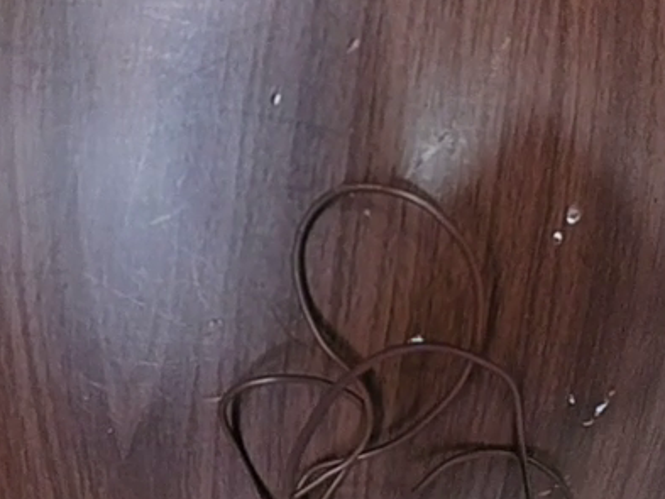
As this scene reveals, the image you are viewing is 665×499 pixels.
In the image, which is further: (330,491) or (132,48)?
(330,491)

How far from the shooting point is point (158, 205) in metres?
0.125

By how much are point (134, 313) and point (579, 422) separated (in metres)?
0.111

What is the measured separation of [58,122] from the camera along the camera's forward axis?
0.123 meters

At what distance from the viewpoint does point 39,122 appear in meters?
0.123

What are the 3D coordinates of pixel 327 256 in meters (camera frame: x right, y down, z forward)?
(-0.001, 0.001, 0.125)

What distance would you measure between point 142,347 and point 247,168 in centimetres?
5.1

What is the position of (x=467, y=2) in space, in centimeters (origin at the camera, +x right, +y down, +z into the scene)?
(2.8, -5.2, 11.0)

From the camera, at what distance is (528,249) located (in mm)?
121

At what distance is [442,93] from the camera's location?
11.5 centimetres

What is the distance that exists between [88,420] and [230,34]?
0.341 feet

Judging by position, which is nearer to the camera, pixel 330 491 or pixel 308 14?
pixel 308 14

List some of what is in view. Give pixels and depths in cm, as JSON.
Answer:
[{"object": "dark wooden counter", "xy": [70, 78], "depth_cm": 12.0}]

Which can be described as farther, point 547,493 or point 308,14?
point 547,493

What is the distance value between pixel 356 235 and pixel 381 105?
2.8 cm

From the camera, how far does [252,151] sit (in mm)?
121

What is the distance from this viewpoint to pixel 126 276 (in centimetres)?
13.0

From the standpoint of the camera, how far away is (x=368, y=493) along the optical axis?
138 millimetres
